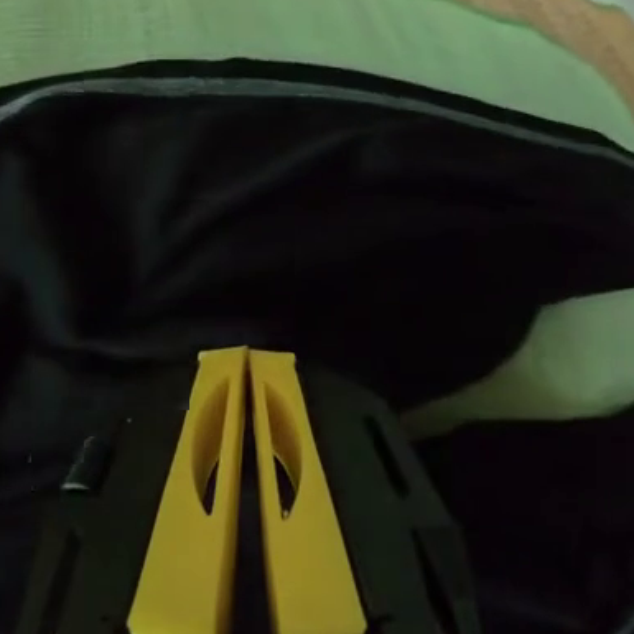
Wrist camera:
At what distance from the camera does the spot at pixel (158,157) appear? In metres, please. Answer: ~0.220 m.
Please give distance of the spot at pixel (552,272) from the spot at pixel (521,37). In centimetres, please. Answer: ~33.4 cm.
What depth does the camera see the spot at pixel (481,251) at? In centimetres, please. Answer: ~27.7 cm.
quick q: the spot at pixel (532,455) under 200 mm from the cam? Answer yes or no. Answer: No.
